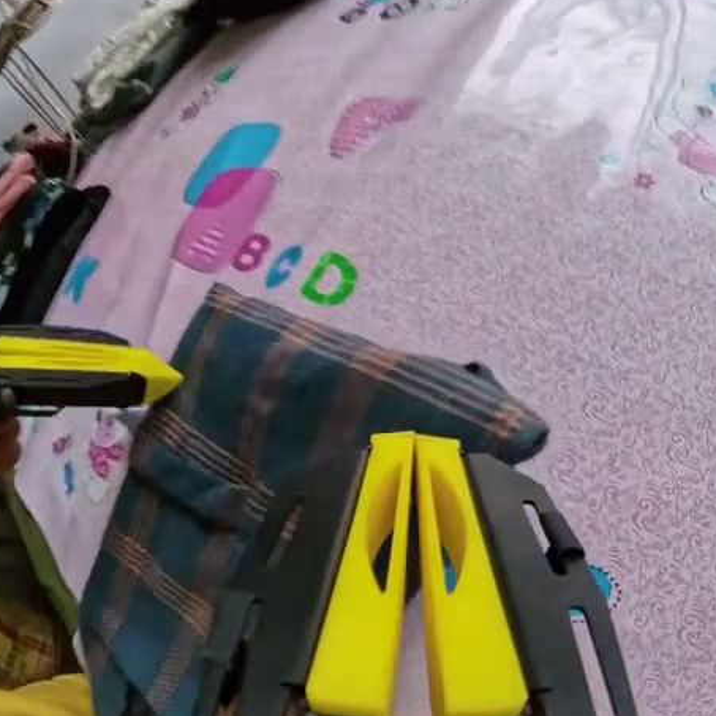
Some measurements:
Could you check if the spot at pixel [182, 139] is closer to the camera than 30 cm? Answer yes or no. No.
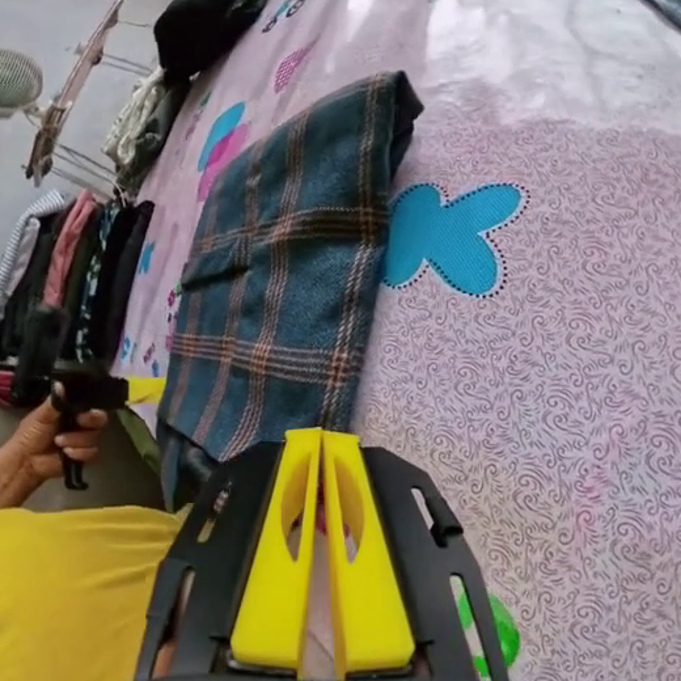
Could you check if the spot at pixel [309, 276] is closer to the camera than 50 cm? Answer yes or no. Yes.
